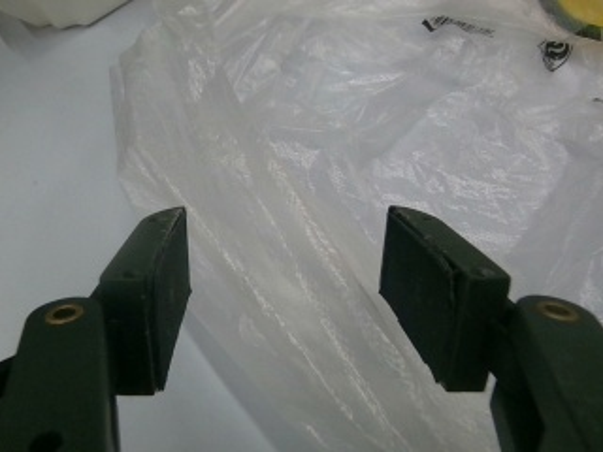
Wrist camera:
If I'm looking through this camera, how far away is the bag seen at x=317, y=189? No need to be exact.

approximately 19 cm

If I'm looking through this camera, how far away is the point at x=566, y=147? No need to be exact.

approximately 18 cm

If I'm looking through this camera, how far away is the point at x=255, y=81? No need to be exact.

approximately 23 cm

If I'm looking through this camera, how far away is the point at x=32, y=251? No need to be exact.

approximately 19 cm

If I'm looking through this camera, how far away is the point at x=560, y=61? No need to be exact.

approximately 20 cm

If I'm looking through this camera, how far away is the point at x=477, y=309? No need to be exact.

approximately 8 cm

